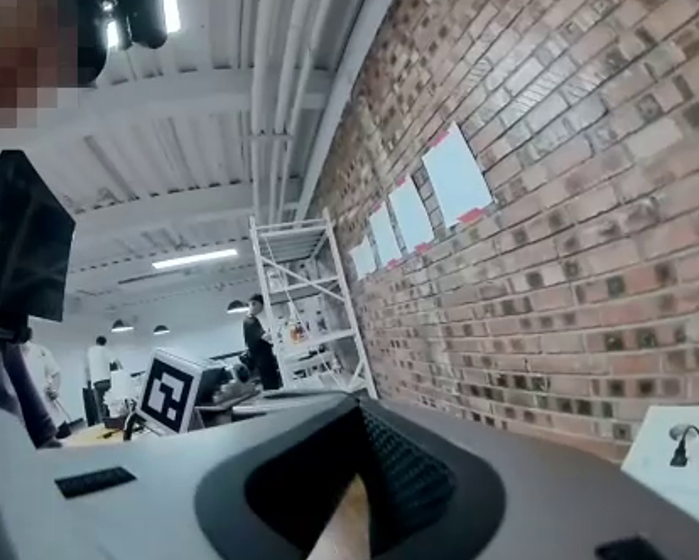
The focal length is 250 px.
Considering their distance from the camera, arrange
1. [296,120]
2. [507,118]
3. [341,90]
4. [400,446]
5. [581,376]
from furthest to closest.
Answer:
1. [296,120]
2. [341,90]
3. [507,118]
4. [581,376]
5. [400,446]

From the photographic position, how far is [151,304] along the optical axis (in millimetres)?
3514

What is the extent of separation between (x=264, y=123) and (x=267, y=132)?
8.5cm

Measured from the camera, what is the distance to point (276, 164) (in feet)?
6.84

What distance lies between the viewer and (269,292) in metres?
1.72

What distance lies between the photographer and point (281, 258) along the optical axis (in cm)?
245.3

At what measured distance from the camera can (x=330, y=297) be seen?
2.16 metres

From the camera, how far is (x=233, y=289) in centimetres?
395.6

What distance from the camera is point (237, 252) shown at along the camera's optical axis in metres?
3.41

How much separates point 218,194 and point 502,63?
3038 mm

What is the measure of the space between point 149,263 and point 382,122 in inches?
165.61

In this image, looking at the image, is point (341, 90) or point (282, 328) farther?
point (282, 328)

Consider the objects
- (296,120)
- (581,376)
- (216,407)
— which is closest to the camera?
(216,407)

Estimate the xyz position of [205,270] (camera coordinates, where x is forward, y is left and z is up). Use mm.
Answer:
(3795, 2312, 134)

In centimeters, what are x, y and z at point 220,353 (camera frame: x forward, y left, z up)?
(374.2, 203.8, -116.7)

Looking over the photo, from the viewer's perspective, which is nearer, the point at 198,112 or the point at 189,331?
the point at 198,112

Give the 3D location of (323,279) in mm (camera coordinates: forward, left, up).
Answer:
(1853, 192, 6)

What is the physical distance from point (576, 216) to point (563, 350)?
33.7 cm

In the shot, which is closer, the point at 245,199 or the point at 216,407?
the point at 216,407

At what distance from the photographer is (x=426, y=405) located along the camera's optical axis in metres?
1.19

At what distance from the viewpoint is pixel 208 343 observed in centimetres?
371.2

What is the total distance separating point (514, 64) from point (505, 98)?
0.09 meters

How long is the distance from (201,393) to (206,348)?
4.21 m
